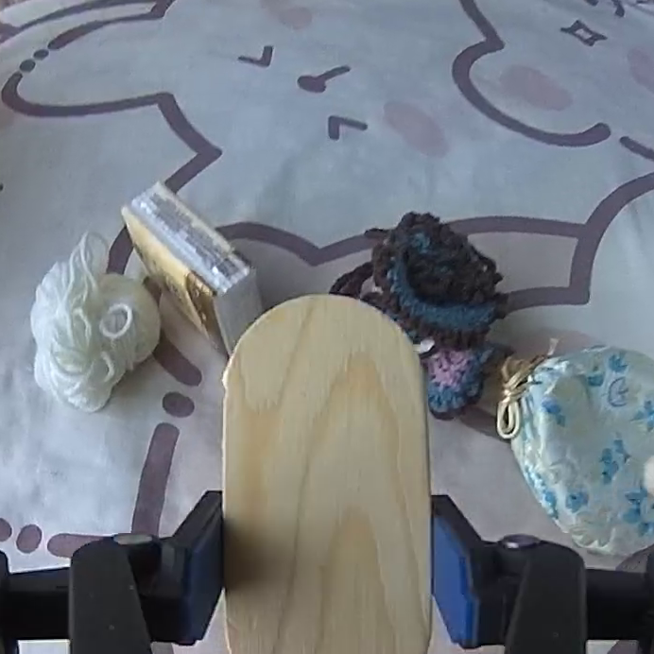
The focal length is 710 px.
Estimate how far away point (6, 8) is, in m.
0.484
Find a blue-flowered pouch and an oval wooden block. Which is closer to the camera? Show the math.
Blue-flowered pouch: at (605, 446), depth ≈ 27.9 cm
Oval wooden block: at (328, 489), depth ≈ 13.8 cm
Compare the depths: 13.8 < 27.9
Closer: oval wooden block
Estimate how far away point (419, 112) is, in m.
0.415
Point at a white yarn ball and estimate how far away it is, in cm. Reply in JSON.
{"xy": [90, 333], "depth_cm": 28.8}
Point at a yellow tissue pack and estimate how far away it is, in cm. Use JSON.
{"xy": [194, 276], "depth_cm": 29.2}
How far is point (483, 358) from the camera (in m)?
0.292
